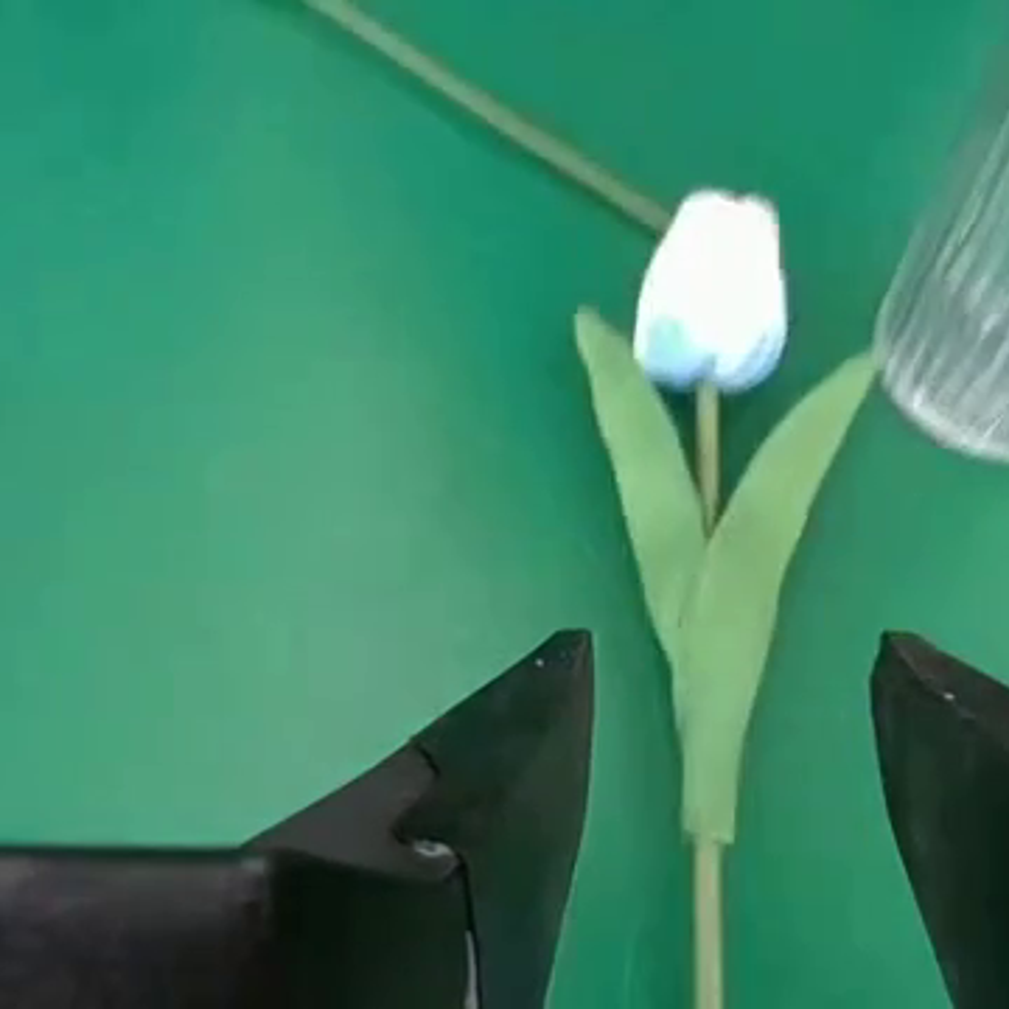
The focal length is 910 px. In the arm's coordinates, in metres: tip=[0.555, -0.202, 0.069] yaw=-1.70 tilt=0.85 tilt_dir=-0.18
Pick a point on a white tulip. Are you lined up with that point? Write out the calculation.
White tulip: at (710, 295)
Spot straight below the gripper: (663, 797)
Gap right in the picture ≈ 0.010 m
Gap up in the picture ≈ 0.101 m
Picture right, in the arm's axes = (cos(yaw), sin(yaw)) = (cos(-1.70), sin(-1.70)) = (-0.129, -0.992)
Picture up, in the arm's axes = (-sin(yaw), cos(yaw)) = (0.992, -0.129)
Move = gap right · picture right + gap up · picture up = 0.010 · (-0.129, -0.992) + 0.101 · (0.992, -0.129) = (0.099, -0.023) m
Target = tip + move = (0.555, -0.202) + (0.099, -0.023) = (0.654, -0.225) m
Length of the move = √(0.099² + (-0.023)²) = 0.102 m
Lined up (within 0.02 m)? 0.102 ≥ 0.02, so no
